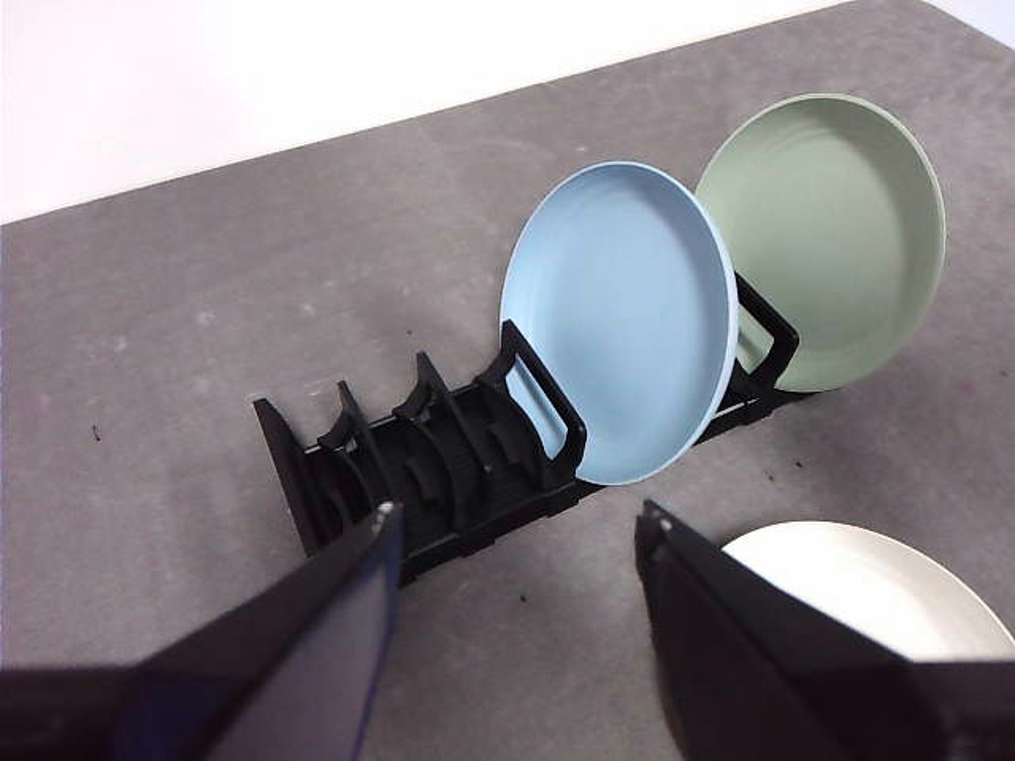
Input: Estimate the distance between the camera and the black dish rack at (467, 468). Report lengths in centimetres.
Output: It's 48.2 centimetres away.
